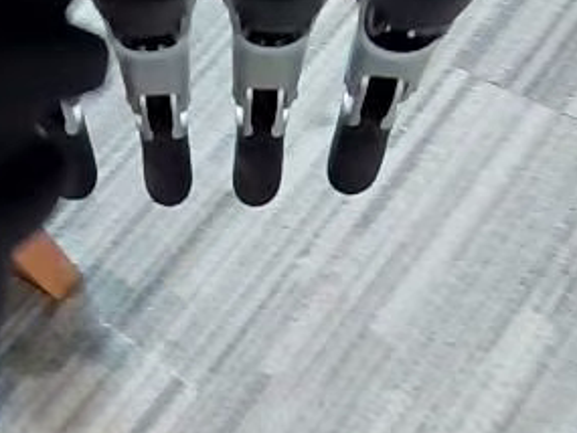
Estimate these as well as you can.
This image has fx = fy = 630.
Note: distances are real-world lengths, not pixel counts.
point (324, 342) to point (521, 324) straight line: 18.6 cm
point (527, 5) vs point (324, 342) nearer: Point (324, 342)
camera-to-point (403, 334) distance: 61.3 cm
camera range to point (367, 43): 14.3 cm
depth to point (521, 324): 61.2 cm
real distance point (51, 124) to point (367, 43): 7.8 cm
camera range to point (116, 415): 58.7 cm
